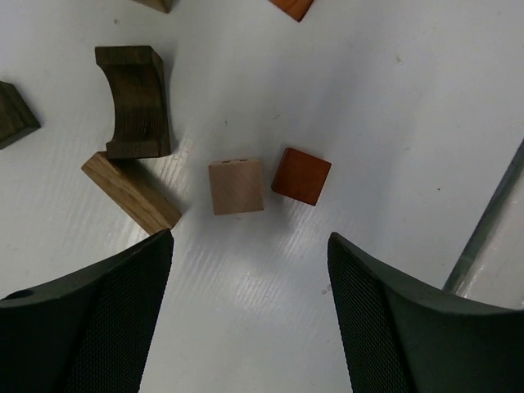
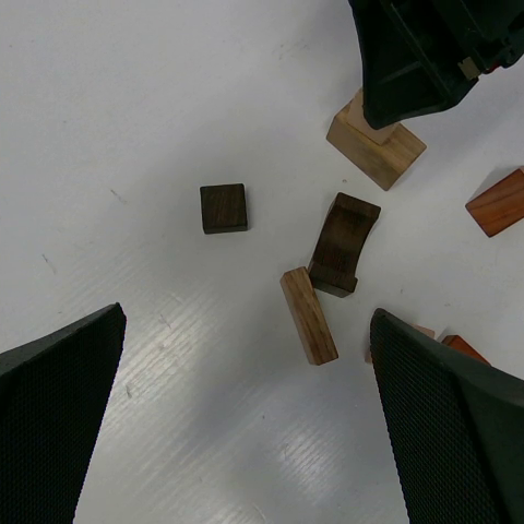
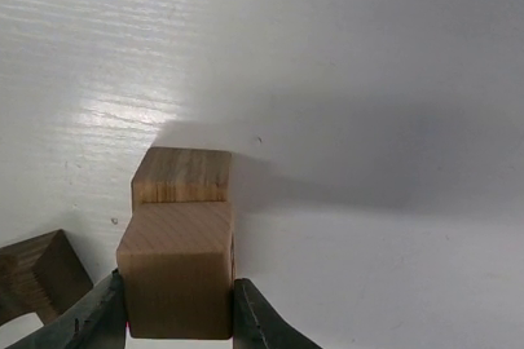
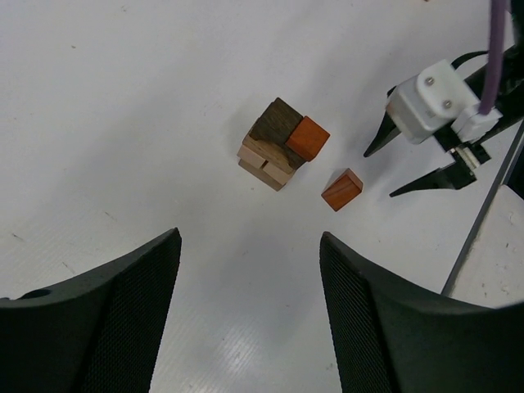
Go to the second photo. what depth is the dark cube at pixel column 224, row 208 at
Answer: approx. 28.5 centimetres
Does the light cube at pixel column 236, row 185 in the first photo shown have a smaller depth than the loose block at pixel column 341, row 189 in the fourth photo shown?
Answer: yes
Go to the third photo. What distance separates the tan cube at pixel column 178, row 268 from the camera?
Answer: approx. 13.3 centimetres
